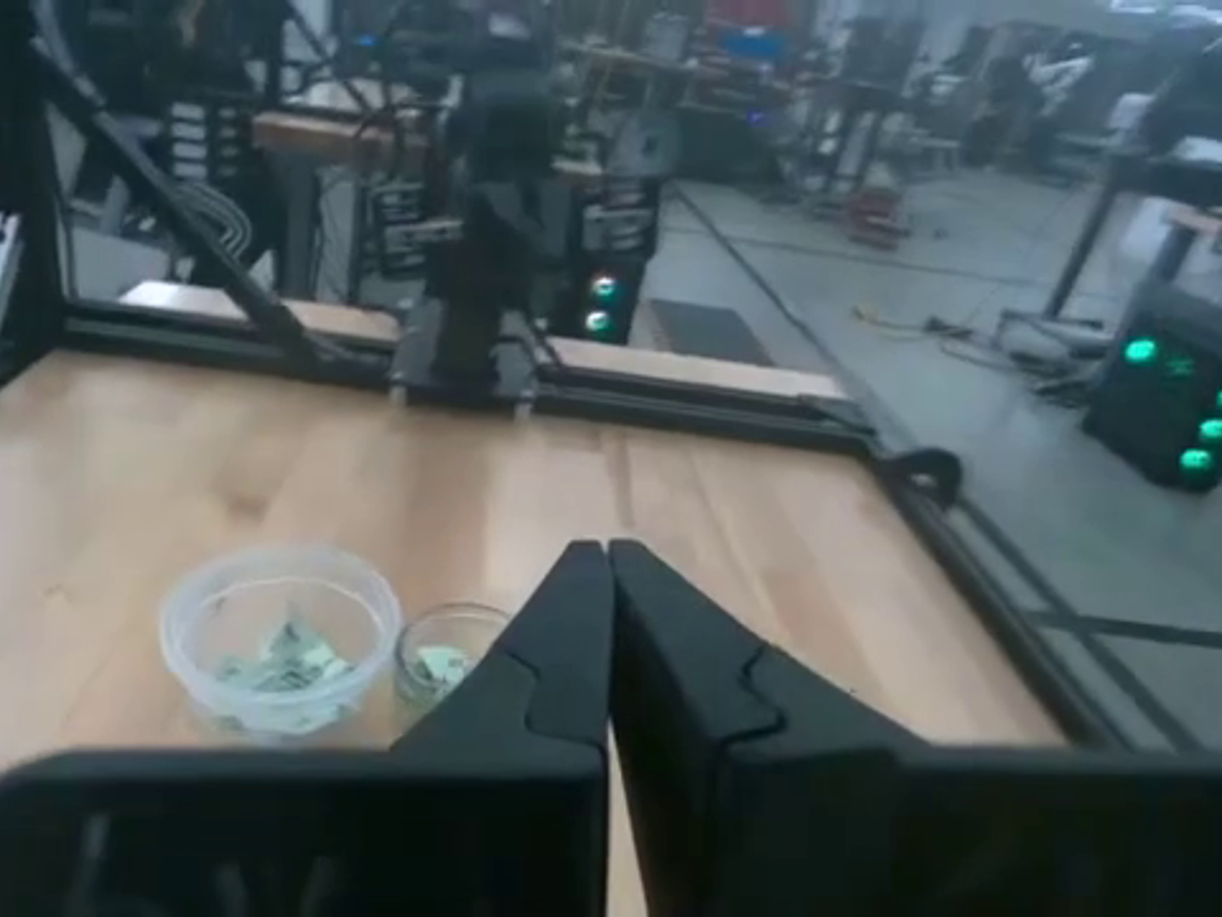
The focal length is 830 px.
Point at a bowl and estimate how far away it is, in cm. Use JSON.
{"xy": [283, 612], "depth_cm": 41.9}
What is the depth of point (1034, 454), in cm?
302.1
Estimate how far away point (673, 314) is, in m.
3.530
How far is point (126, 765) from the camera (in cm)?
3.6
